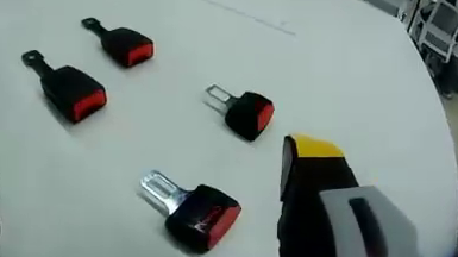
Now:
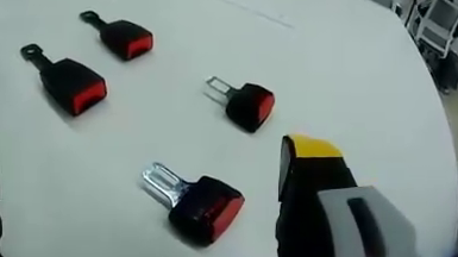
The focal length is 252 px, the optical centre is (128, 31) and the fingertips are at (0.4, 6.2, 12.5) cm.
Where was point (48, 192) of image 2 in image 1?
[46, 197]
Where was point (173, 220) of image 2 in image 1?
[169, 228]
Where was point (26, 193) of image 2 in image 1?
[26, 197]
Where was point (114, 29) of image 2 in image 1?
[115, 36]
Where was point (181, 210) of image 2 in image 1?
[178, 217]
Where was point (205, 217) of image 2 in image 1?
[201, 225]
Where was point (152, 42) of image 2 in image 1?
[153, 50]
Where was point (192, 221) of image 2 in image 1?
[188, 229]
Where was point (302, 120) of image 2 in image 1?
[302, 128]
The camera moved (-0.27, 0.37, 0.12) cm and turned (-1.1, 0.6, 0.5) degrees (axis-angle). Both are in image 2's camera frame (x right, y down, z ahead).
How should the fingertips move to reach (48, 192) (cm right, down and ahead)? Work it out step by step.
Match in image 1: (46, 197)
Lens distortion: too large to triangulate
Estimated depth ≈ 18.2 cm
Right of the camera ≈ -7.1 cm
Down from the camera ≈ 14.2 cm
From the fingertips = (right, down, depth) - fingertips = (-7.1, 14.2, 18.2) - (0.4, 6.2, 12.5) = (-7.5, 8.0, 5.7) cm
Between the fingers? no
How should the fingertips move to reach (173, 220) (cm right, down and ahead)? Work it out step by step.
Match in image 1: (169, 228)
Lens distortion: too large to triangulate
Estimated depth ≈ 15.6 cm
Right of the camera ≈ 3.5 cm
Down from the camera ≈ 15.0 cm
From the fingertips = (right, down, depth) - fingertips = (3.5, 15.0, 15.6) - (0.4, 6.2, 12.5) = (3.1, 8.8, 3.1) cm
Between the fingers? no
